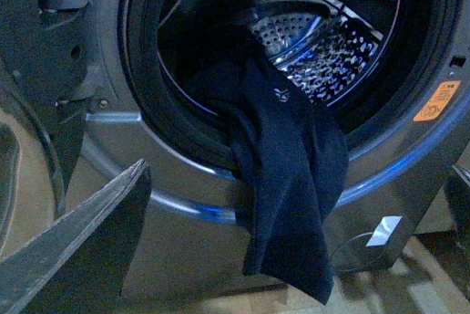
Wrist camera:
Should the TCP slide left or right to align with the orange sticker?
right

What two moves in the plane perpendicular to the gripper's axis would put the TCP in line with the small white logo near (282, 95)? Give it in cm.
right by 2.2 centimetres and down by 18.4 centimetres

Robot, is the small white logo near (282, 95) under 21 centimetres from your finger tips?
no

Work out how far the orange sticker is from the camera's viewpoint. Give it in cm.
45.5 centimetres

